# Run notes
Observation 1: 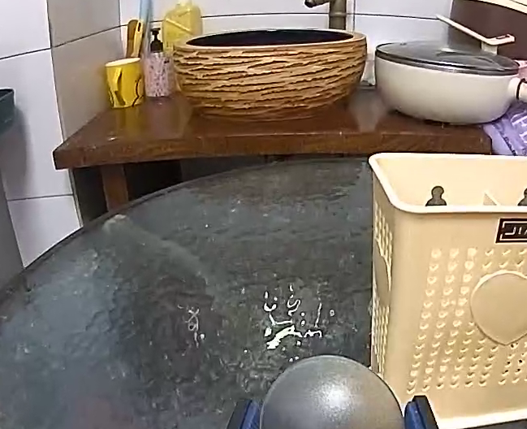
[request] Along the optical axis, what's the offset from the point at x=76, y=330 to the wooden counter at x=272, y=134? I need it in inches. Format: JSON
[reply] {"result_in": 18}
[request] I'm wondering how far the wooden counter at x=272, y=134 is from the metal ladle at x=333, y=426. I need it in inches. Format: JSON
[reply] {"result_in": 30}
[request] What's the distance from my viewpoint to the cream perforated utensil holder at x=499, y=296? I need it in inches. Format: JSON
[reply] {"result_in": 9}
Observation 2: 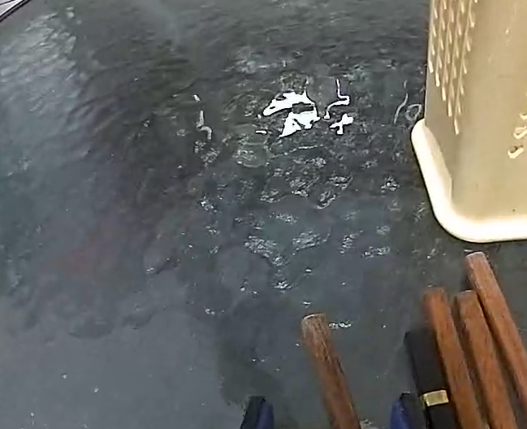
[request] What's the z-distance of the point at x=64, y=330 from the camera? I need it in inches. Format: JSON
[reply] {"result_in": 6}
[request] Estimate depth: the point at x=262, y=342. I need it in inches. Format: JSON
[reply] {"result_in": 6}
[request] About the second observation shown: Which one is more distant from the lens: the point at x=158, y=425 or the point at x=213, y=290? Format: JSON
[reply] {"result": "point at x=213, y=290"}
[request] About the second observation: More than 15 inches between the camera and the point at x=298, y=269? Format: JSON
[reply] {"result": false}
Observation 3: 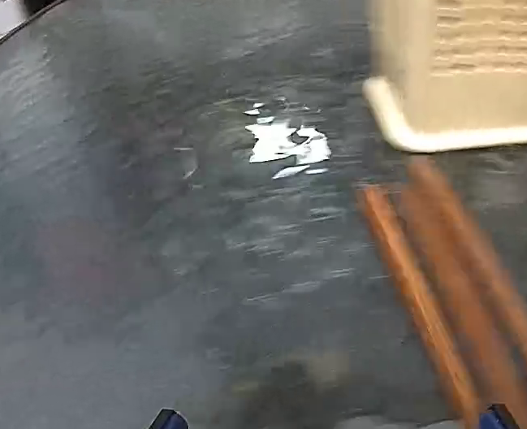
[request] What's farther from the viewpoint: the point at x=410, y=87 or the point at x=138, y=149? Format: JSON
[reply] {"result": "point at x=138, y=149"}
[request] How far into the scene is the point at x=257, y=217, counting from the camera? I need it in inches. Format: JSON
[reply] {"result_in": 8}
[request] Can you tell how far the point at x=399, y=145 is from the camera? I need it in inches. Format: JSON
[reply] {"result_in": 8}
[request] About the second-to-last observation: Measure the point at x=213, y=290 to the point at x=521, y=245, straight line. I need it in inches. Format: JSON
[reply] {"result_in": 4}
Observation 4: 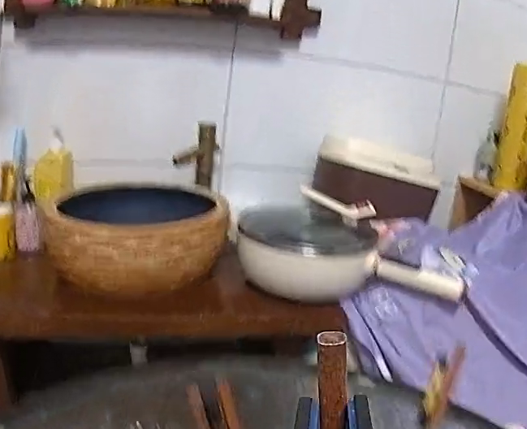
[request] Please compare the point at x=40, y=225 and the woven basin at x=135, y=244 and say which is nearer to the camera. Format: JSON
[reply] {"result": "woven basin at x=135, y=244"}
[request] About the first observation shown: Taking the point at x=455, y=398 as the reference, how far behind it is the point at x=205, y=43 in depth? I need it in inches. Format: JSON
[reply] {"result_in": 32}
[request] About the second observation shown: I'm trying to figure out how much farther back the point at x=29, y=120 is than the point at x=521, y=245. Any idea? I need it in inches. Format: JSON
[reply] {"result_in": 4}
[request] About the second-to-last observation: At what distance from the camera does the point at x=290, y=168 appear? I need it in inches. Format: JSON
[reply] {"result_in": 8}
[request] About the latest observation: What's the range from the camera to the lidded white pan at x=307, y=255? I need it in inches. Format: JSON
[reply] {"result_in": 35}
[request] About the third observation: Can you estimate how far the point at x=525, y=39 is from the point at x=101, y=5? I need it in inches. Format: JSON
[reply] {"result_in": 15}
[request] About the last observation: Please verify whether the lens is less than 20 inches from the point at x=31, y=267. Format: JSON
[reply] {"result": false}
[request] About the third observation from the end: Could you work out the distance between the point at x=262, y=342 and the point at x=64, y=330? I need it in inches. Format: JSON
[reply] {"result_in": 3}
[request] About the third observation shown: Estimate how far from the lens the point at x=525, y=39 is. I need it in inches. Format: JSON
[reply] {"result_in": 6}
